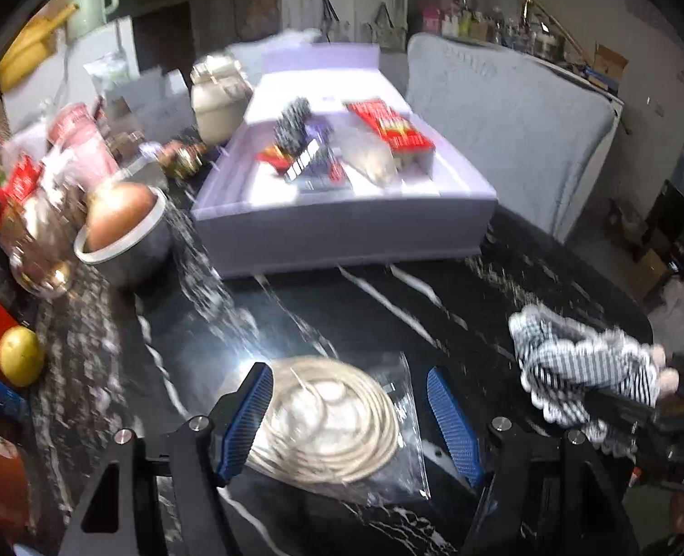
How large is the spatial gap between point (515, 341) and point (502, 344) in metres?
0.01

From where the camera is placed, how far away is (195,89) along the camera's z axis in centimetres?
33.0

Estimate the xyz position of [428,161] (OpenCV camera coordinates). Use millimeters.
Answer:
(99, -135, 292)

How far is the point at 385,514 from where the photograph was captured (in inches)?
3.98

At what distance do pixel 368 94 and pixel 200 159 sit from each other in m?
0.26

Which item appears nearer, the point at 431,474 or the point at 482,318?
the point at 431,474

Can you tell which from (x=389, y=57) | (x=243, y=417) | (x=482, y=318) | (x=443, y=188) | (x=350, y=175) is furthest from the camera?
(x=389, y=57)

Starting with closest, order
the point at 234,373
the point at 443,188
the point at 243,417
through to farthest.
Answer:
1. the point at 243,417
2. the point at 234,373
3. the point at 443,188

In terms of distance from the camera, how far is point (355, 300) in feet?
0.63

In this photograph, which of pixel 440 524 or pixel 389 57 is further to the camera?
pixel 389 57

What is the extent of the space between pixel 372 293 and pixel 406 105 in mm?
298

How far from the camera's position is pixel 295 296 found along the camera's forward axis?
19.5 centimetres

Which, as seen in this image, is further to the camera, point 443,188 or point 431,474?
point 443,188

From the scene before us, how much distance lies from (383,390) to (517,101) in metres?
0.57

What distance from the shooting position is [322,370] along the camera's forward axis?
150mm

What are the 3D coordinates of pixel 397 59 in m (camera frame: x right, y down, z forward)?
(0.119, -0.491, 0.475)

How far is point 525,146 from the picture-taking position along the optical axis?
0.40 m

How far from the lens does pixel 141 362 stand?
6.16 inches

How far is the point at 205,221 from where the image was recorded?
0.17m

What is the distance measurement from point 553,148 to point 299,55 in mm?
499

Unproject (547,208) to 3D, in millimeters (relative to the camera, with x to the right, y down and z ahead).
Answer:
(378, -135, 404)

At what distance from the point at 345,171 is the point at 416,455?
0.29 metres

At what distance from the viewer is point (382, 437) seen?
12.6 cm
